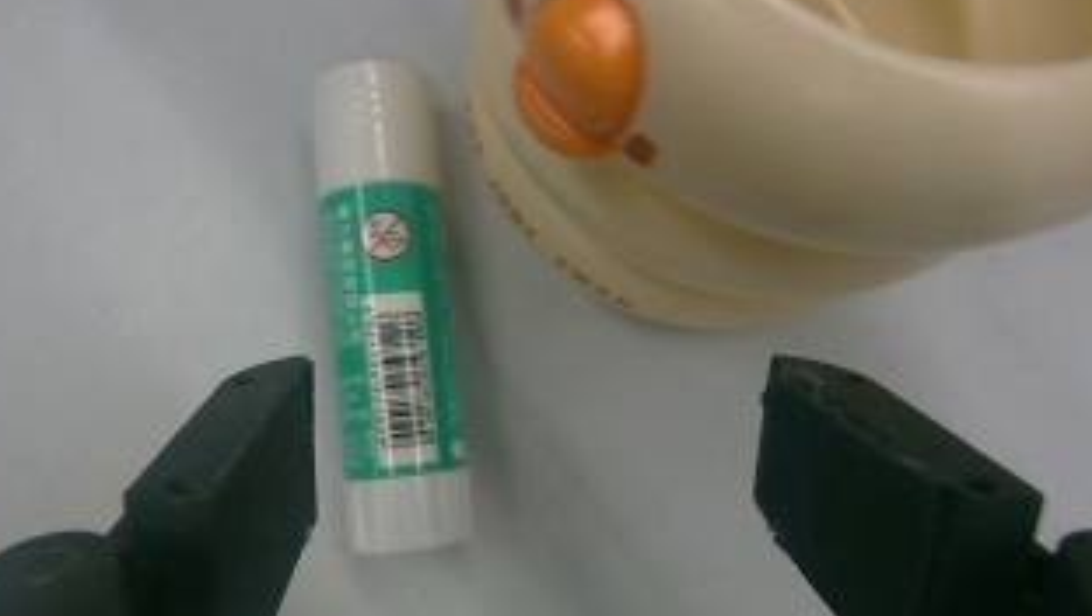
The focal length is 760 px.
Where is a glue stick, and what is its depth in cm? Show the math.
Pixel: (393, 313)
Edge pixels: (369, 60), (412, 552)
Apparent size = sqrt((412 - 369)^2 + (552 - 60)^2) = 494 px
Actual size ≈ 9.5 cm
Depth = focal length * actual size / apparent size = 760 * 9.5 / 494 = 14.6 cm
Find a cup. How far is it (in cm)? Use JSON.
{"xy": [848, 120], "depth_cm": 7.3}
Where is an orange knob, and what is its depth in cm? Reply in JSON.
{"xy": [579, 64], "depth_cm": 7.8}
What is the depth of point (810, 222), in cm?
8.4
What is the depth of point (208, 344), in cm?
16.9
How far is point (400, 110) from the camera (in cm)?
14.9
